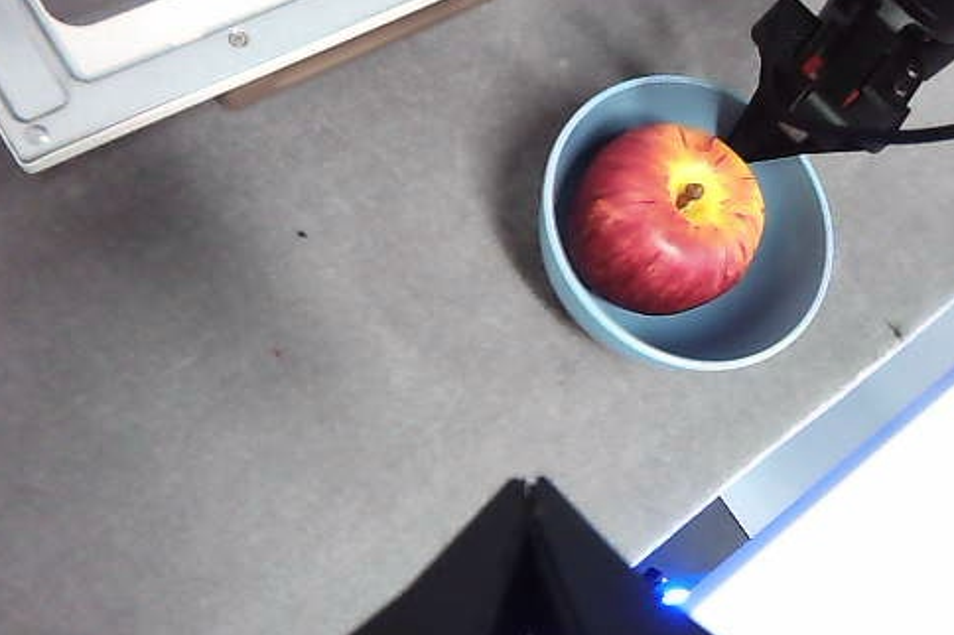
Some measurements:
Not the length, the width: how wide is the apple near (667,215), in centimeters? Around 7.2 centimeters, I'd say.
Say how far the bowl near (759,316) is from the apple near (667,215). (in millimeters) Straight line: 61 millimeters.
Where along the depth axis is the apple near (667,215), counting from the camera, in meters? That's 0.333 meters.
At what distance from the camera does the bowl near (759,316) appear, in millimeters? I'd estimate 358 millimeters.
